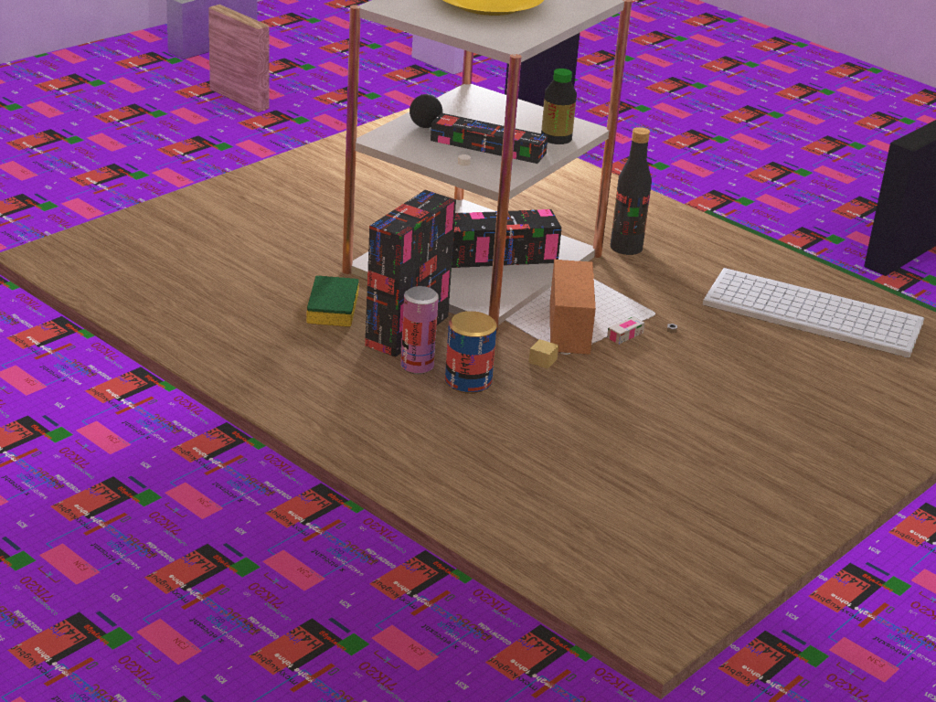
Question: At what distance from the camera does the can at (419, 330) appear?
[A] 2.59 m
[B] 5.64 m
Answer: A

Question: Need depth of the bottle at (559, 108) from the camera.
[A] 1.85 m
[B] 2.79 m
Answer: B

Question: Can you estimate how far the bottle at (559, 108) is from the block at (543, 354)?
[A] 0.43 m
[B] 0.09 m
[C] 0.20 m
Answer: A

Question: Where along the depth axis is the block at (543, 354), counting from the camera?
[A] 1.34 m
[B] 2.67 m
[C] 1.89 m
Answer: B

